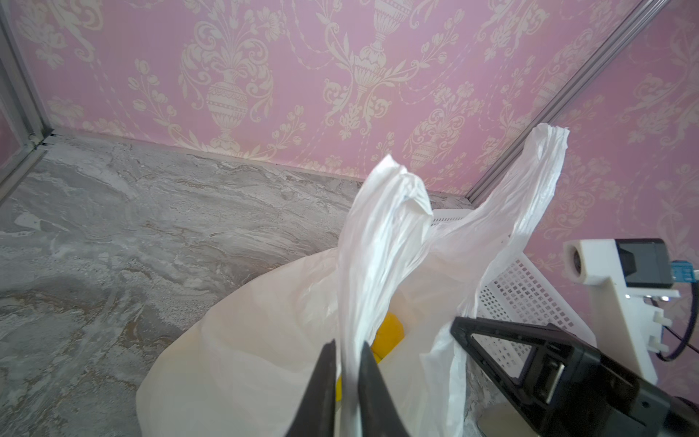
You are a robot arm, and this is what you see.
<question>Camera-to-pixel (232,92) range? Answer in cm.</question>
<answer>52.0 cm</answer>
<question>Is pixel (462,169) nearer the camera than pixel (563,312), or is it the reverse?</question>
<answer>pixel (563,312)</answer>
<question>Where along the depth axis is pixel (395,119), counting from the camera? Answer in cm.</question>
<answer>65.9 cm</answer>
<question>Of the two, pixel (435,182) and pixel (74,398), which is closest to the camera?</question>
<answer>pixel (74,398)</answer>
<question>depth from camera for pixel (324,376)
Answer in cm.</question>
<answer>7.2 cm</answer>
